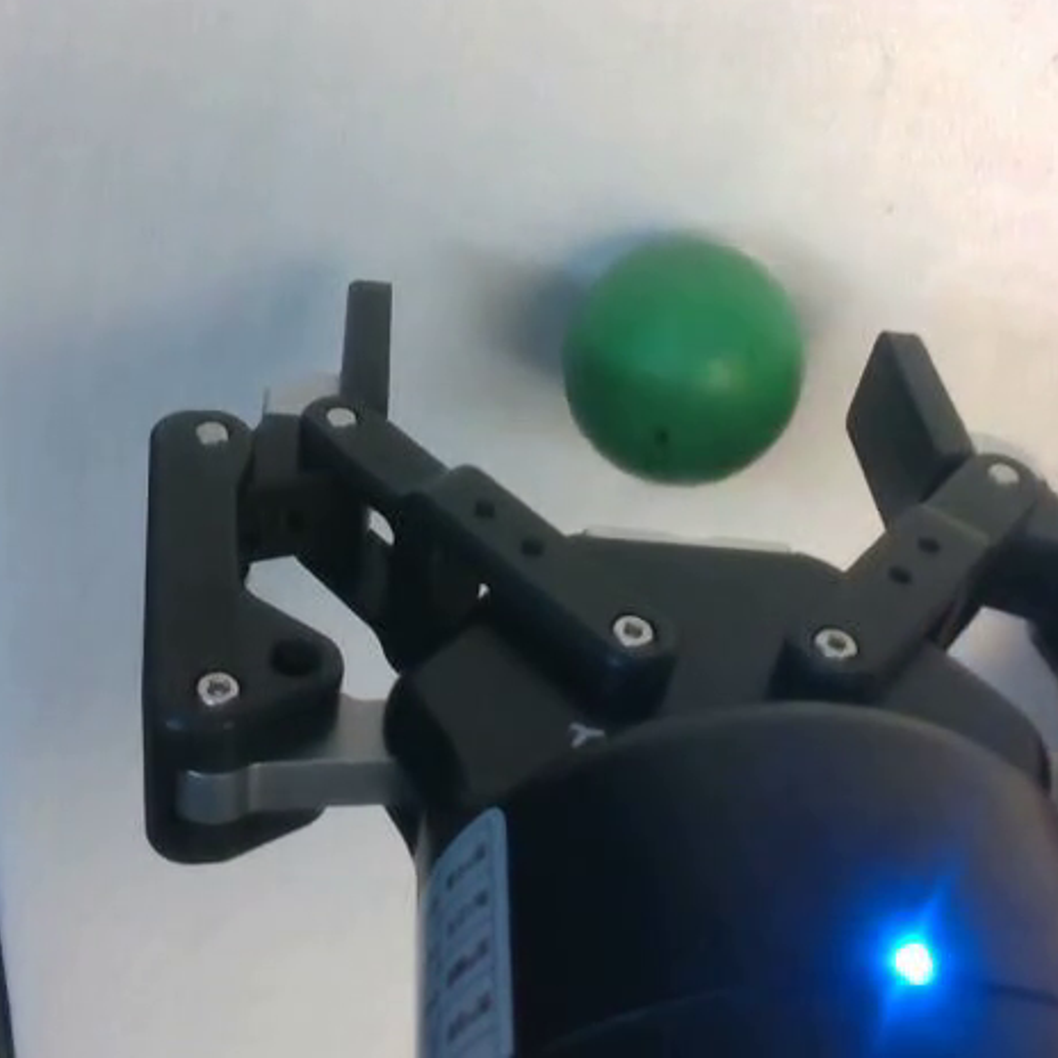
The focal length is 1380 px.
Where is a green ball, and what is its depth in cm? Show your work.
Location: (682, 359)
Endpoints: (684, 233), (684, 482)
Apparent span = 482 - 233 = 249 px
Physical span ≈ 4.4 cm
Distance from the camera = focal length × physical span / apparent span = 1380 × 4.4 / 249 = 24.4 cm
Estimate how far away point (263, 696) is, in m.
0.143
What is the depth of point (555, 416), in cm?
28.9
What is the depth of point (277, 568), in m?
0.325
